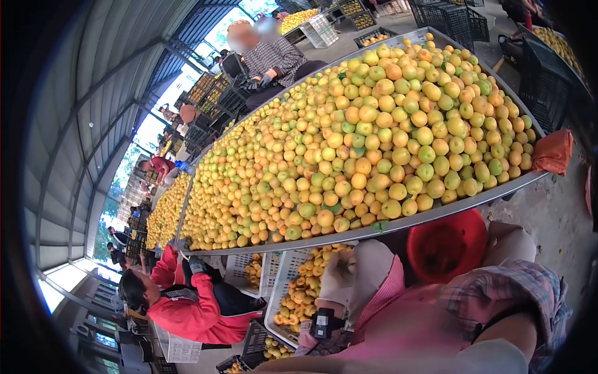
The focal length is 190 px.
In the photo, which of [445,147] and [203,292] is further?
[203,292]

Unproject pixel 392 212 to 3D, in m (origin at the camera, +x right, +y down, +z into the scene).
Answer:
(0.192, 0.060, 0.445)

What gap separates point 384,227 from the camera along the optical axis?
460 millimetres

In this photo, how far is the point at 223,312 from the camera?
73.9cm

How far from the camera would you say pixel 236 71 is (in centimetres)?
250.7

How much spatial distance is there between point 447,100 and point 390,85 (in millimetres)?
174

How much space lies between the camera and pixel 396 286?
440 millimetres

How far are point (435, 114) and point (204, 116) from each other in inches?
122.99

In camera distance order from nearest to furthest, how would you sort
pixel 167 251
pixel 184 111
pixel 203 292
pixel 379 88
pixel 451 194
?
pixel 451 194 < pixel 379 88 < pixel 203 292 < pixel 167 251 < pixel 184 111

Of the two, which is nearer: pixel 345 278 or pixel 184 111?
pixel 345 278

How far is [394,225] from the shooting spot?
446 millimetres

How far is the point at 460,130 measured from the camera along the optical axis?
364 mm

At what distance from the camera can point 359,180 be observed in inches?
21.36

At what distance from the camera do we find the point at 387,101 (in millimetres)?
461

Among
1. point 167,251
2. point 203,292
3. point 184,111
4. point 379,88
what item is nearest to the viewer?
point 379,88

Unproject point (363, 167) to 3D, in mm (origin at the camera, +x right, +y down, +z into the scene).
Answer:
(140, -60, 539)

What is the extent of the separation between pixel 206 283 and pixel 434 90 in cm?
120.0

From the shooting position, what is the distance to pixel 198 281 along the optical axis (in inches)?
29.88

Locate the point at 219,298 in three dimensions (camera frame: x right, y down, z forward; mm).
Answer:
(-470, 545, 746)

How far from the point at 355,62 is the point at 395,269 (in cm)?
64.0

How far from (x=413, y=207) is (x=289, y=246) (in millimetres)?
410

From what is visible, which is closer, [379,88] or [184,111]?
[379,88]

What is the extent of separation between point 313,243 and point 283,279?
383mm
